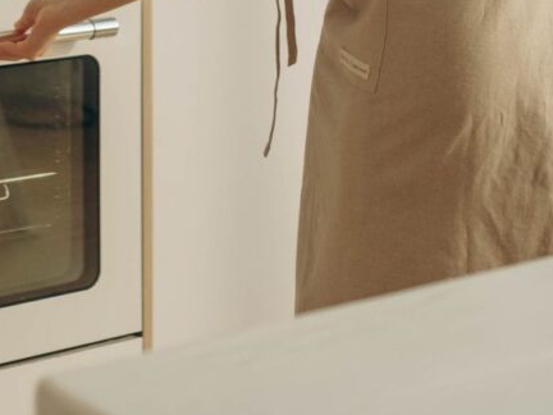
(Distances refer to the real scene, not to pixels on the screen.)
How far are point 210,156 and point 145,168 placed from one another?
0.11m

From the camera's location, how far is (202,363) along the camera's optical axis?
0.77 metres

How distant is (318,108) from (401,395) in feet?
3.50

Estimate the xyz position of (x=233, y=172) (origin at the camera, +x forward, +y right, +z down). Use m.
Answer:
(2.36, -0.06, -0.05)

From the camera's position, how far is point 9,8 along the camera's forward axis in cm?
207

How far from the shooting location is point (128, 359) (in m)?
0.79

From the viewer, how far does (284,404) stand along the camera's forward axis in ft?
2.37

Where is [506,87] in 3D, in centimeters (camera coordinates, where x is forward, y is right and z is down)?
(168, 23, -12)

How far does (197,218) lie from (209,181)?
0.05 m

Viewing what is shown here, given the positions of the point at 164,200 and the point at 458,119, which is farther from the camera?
the point at 164,200

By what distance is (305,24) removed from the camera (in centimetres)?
238

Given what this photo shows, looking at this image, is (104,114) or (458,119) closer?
(458,119)

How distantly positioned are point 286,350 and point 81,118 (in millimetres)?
1445

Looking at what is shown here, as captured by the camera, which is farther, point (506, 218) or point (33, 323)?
point (33, 323)

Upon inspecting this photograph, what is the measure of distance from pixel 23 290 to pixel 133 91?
1.00 ft

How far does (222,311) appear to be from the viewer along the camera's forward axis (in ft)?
7.82

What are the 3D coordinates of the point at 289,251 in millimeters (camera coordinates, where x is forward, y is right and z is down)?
(2443, 19, 65)

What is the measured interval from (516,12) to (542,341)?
0.91 m

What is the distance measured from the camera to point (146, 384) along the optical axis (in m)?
0.74

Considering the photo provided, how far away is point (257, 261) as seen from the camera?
241cm

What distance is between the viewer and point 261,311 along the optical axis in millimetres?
2436
